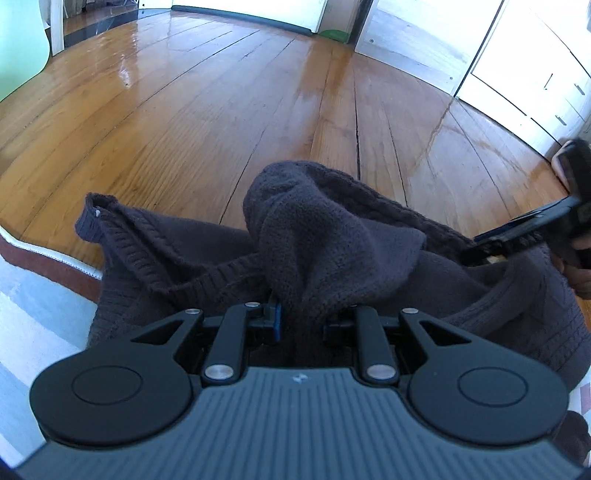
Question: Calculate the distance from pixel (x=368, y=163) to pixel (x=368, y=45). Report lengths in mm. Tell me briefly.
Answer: About 797 mm, straight-line.

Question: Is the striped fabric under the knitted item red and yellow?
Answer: No, mostly blue and white.

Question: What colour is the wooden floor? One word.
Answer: Brown

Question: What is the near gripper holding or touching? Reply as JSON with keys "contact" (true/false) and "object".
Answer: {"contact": true, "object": "knitted garment"}

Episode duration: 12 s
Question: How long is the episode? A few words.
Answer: 12 seconds

